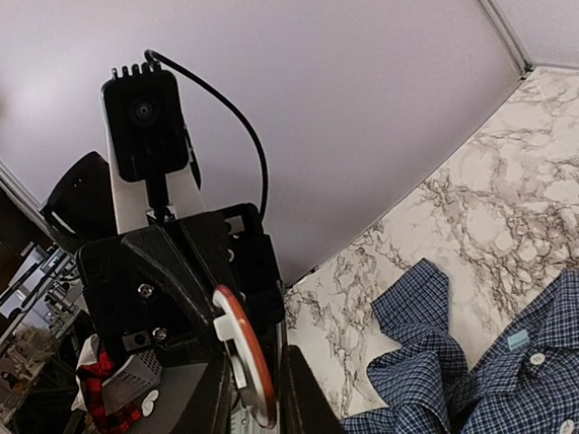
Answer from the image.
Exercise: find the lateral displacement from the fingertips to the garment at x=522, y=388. Estimate: 19.5 cm right.
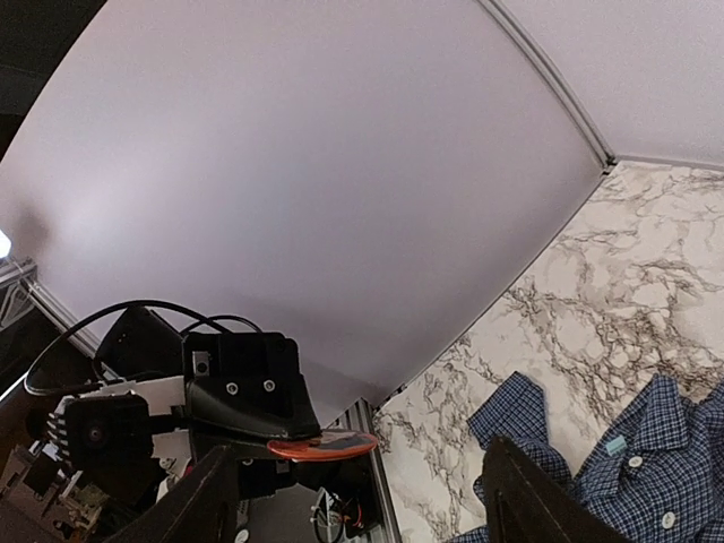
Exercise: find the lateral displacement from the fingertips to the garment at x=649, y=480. Estimate: 22.7 cm right.
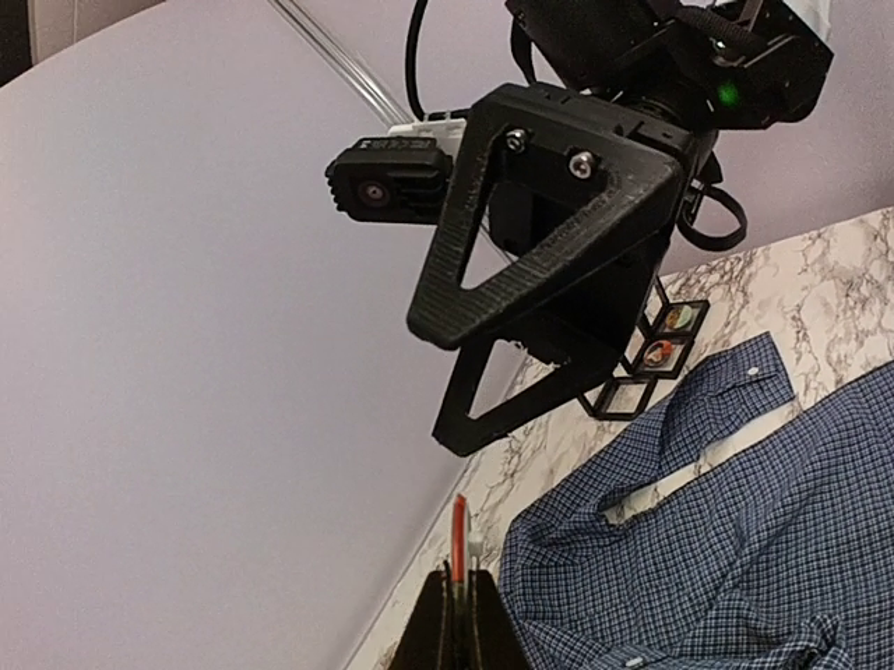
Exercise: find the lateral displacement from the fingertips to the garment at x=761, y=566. Estimate: 24.9 cm right.
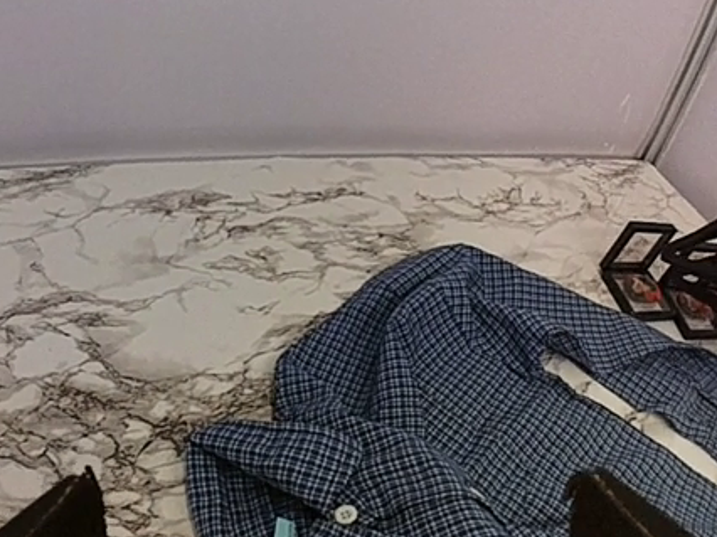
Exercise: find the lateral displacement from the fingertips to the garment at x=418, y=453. Estimate: 4.7 cm right.
